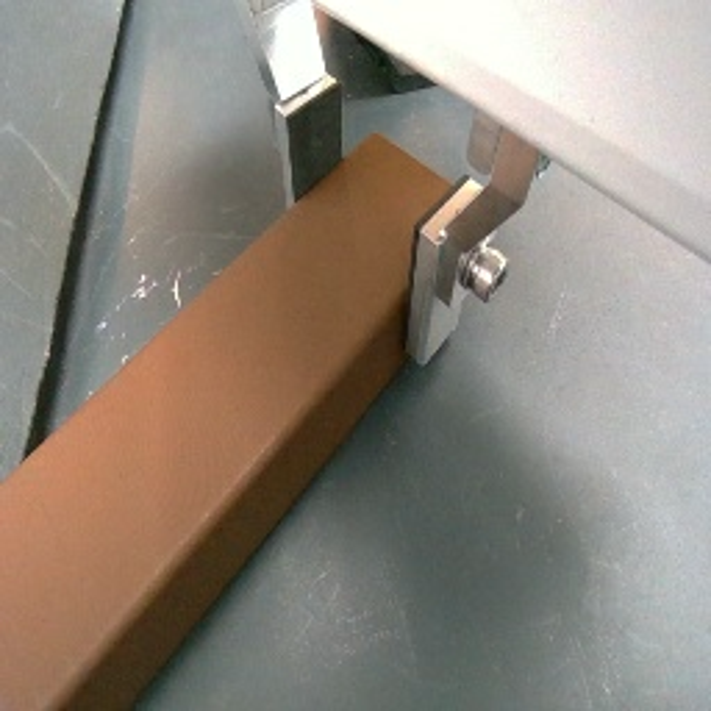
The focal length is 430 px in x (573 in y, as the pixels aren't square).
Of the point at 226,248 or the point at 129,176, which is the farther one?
the point at 129,176

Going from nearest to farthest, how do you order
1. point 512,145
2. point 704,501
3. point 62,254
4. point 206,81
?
point 512,145 < point 704,501 < point 62,254 < point 206,81

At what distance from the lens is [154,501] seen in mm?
101

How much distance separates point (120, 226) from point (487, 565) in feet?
0.579

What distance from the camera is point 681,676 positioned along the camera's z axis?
10.1cm

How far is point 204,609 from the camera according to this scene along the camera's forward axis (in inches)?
4.46

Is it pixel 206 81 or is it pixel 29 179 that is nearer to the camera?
pixel 29 179

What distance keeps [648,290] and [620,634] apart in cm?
8.9

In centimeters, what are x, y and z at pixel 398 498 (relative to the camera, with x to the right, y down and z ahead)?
(1.5, 3.1, 12.6)

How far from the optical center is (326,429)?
4.72 inches

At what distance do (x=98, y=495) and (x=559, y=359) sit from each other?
5.36 inches

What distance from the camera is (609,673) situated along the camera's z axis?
103 millimetres

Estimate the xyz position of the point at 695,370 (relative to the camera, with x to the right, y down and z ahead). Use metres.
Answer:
(0.109, 0.004, 0.135)

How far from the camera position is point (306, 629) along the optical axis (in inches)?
4.43

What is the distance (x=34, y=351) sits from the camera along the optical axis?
14.6 centimetres

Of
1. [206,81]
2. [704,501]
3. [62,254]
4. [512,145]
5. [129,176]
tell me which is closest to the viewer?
[512,145]

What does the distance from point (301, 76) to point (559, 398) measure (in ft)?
0.356

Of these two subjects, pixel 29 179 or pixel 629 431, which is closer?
pixel 629 431

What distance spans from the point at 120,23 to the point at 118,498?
0.876ft

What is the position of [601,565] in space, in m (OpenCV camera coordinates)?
(0.067, 0.041, 0.113)

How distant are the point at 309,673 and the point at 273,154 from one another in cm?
15.8

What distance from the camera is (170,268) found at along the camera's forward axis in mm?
175

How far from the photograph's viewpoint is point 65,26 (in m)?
0.219
